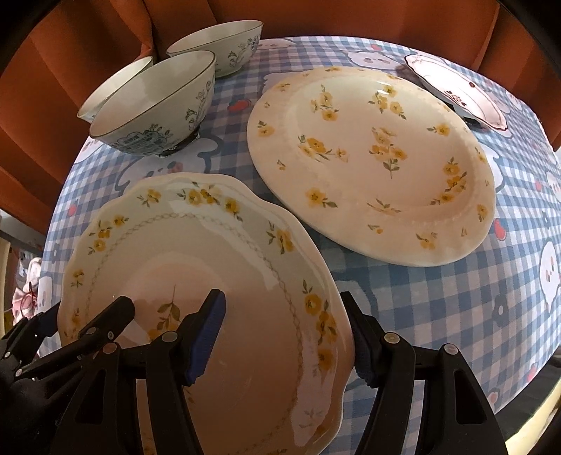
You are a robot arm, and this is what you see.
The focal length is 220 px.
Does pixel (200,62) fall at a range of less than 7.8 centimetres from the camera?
no
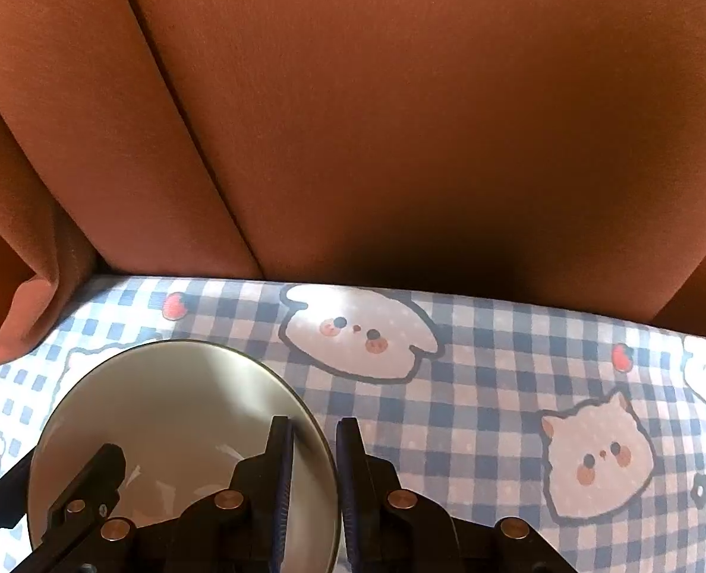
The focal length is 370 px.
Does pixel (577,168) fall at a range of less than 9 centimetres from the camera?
no
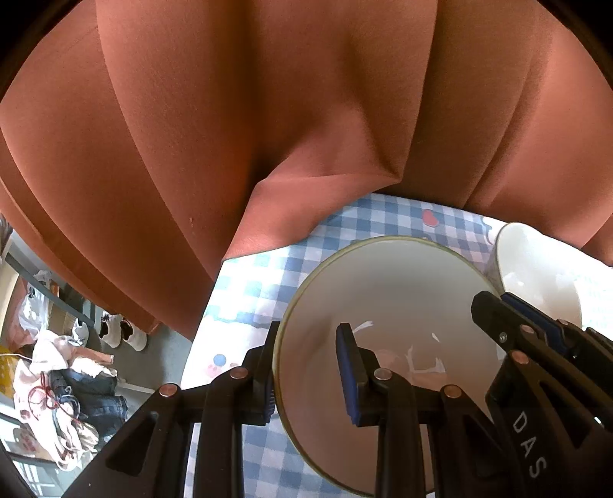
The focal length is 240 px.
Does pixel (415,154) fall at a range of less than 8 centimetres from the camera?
no
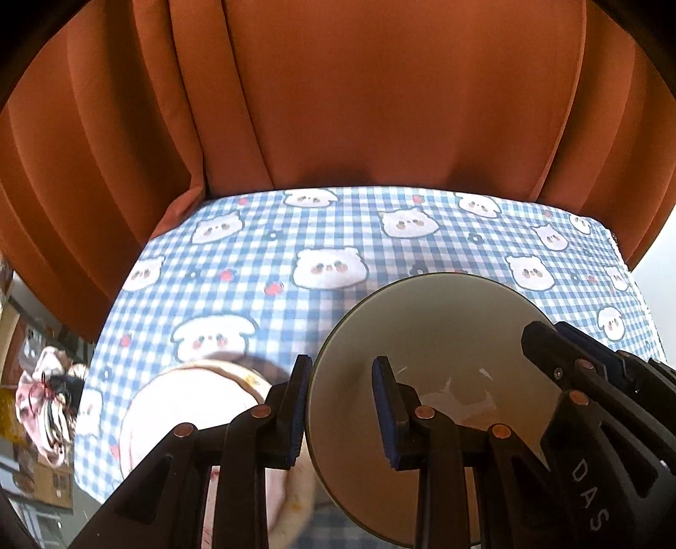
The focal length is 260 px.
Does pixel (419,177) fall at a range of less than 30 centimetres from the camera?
no
